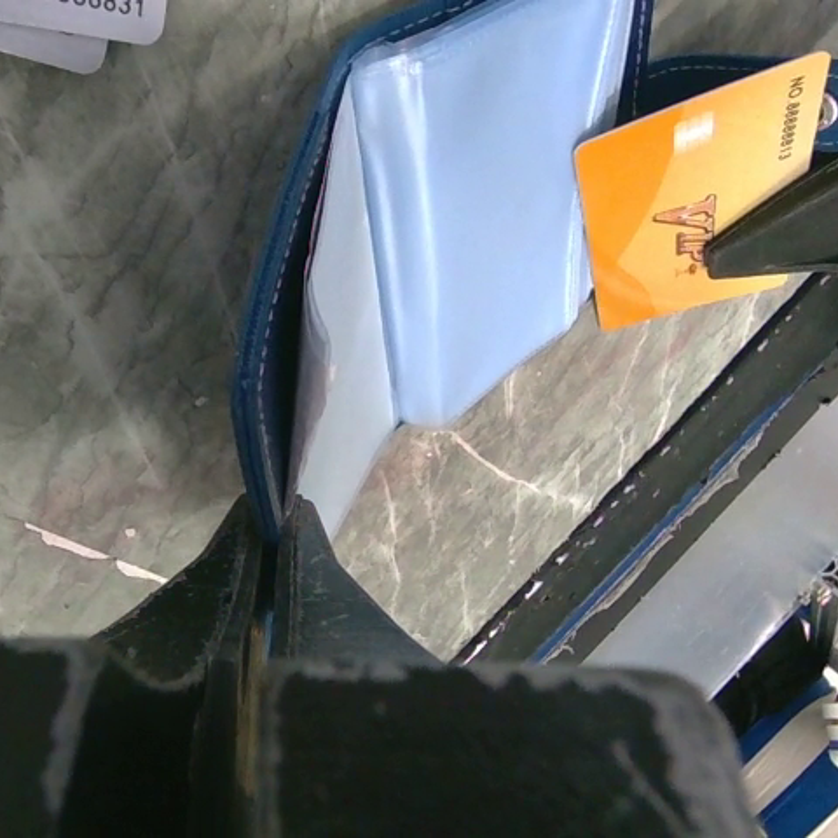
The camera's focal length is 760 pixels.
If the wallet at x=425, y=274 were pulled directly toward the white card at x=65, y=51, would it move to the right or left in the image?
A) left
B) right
A
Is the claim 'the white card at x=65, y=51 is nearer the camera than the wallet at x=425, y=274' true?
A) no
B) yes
B
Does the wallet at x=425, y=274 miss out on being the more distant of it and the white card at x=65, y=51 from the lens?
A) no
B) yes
A
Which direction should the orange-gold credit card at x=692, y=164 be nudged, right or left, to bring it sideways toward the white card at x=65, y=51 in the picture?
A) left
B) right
A
